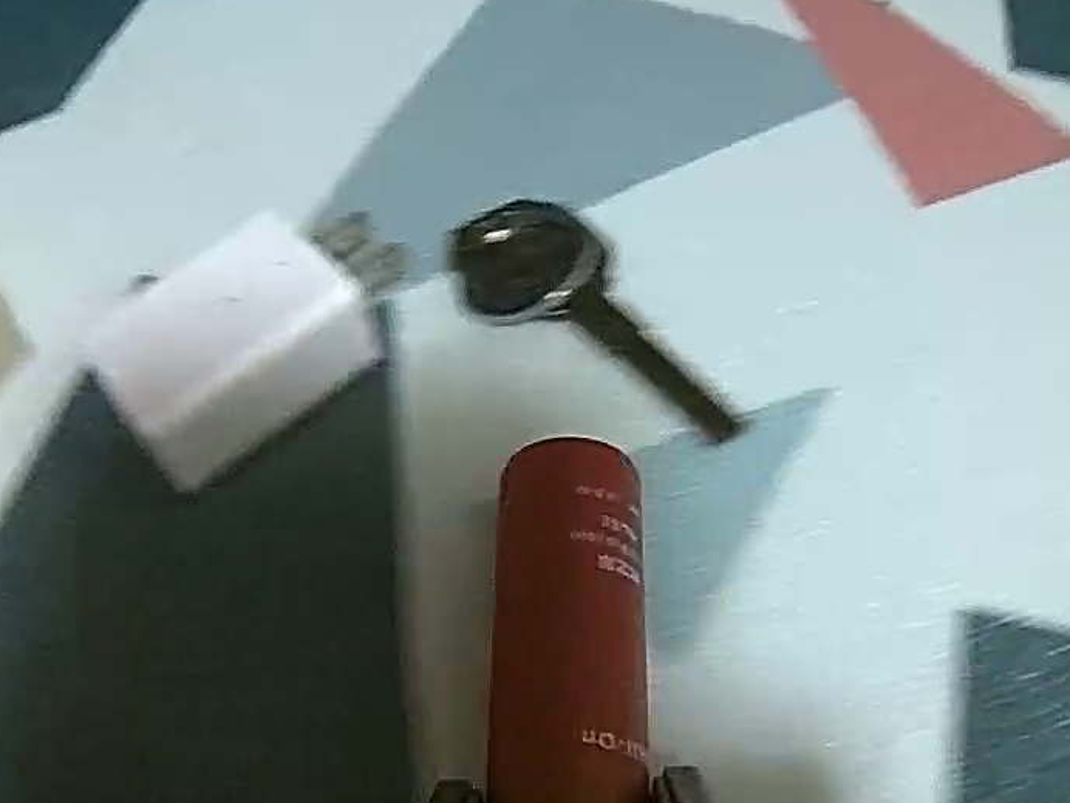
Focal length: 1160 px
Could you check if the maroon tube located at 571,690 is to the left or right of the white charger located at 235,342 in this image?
Right.

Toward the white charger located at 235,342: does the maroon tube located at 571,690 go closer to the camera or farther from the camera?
Farther.

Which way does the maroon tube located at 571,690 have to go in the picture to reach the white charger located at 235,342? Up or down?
Up.

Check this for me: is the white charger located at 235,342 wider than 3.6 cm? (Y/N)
Y.

